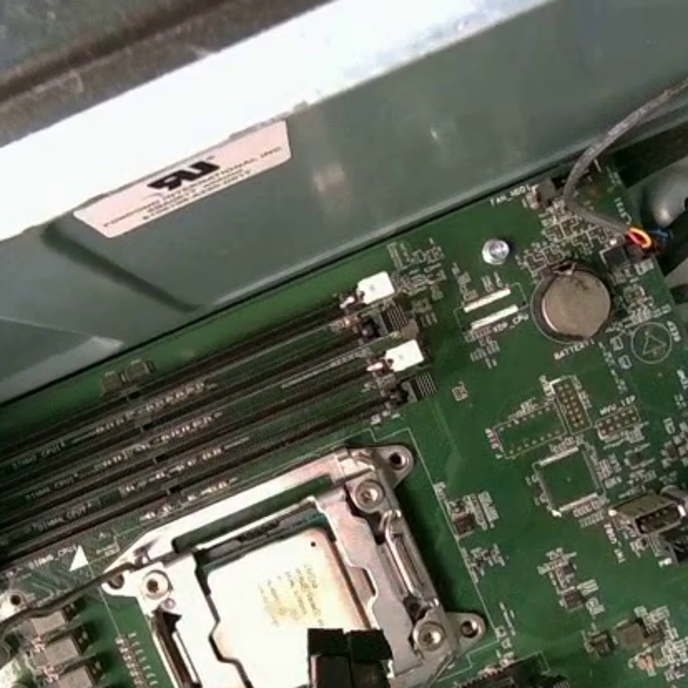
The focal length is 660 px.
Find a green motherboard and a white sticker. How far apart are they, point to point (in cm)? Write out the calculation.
Green motherboard: pixel (506, 344), depth ≈ 19.9 cm
White sticker: pixel (261, 150), depth ≈ 9.1 cm
Gap across the image ≈ 7.1 cm
Depth gap = 19.9 - 9.1 = 10.8 cm
Straight-line distance = √(gap across the image² + depth gap²) = √(7.1² + 10.8²) = 12.9 cm
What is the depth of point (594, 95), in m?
0.143
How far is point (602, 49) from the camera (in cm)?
11.5
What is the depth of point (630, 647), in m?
0.198
